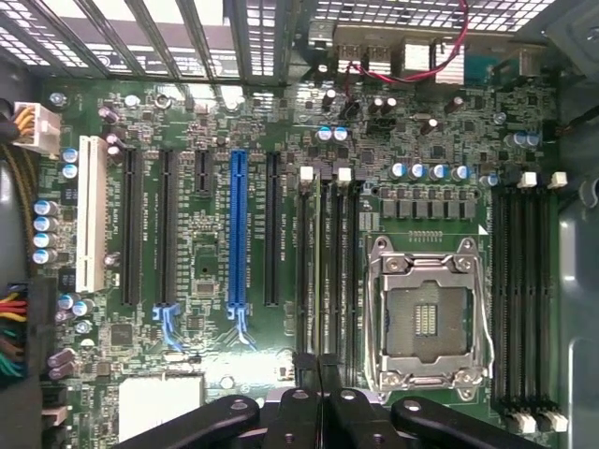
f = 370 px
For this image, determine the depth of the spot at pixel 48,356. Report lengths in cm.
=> From the viewpoint of this photo, the spot at pixel 48,356 is 20.3 centimetres away.
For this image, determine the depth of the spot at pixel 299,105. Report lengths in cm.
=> From the viewpoint of this photo, the spot at pixel 299,105 is 22.8 centimetres away.
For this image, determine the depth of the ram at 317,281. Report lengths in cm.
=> From the viewpoint of this photo, the ram at 317,281 is 22.3 centimetres away.
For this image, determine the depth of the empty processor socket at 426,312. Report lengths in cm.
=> From the viewpoint of this photo, the empty processor socket at 426,312 is 22.9 centimetres away.
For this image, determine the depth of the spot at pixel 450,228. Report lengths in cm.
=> From the viewpoint of this photo, the spot at pixel 450,228 is 23.4 centimetres away.
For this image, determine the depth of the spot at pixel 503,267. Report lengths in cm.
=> From the viewpoint of this photo, the spot at pixel 503,267 is 23.5 centimetres away.
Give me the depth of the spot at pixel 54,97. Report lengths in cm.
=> The distance between the lens and the spot at pixel 54,97 is 21.4 centimetres.
